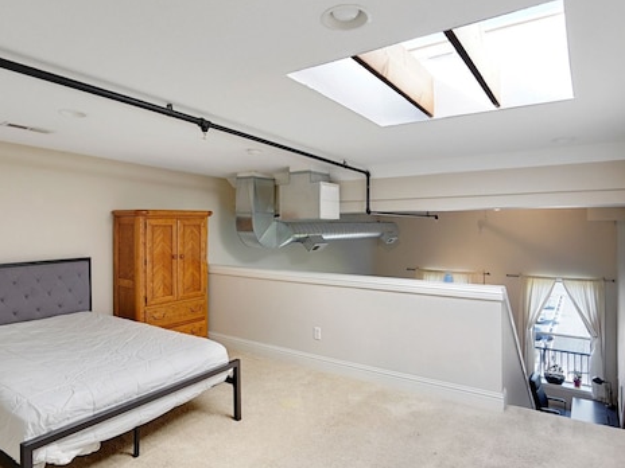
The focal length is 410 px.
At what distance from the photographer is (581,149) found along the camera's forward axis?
3885mm

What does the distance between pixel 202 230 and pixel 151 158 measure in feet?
3.46

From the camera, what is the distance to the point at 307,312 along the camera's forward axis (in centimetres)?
440

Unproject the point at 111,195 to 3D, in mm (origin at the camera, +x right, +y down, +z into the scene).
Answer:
(-2262, -432, 4470)

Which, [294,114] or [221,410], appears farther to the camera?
[221,410]

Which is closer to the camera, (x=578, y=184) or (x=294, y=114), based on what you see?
(x=294, y=114)

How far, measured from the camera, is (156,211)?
4.31 meters

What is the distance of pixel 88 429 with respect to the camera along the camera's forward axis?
2.20m

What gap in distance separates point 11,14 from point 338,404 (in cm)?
328

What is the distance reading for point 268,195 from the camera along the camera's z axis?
17.6 feet

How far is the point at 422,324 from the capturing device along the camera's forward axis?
12.3 feet

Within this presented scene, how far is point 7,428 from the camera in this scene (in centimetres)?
203

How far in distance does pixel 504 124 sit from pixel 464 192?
1.50m

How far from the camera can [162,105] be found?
249cm

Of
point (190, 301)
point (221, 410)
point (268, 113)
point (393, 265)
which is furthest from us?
point (393, 265)

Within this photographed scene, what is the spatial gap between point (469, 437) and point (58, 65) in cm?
340

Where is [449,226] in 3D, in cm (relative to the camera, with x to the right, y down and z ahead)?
(286, -16, 881)

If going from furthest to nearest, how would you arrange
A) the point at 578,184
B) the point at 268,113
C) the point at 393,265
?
the point at 393,265
the point at 578,184
the point at 268,113

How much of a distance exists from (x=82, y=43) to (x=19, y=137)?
2.33m

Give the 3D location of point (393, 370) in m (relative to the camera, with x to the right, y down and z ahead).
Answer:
(0.75, 1.27, 3.88)

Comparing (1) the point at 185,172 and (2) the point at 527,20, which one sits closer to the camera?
(2) the point at 527,20

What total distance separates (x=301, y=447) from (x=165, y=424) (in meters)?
1.05

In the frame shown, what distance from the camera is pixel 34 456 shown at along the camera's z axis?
1.96 metres
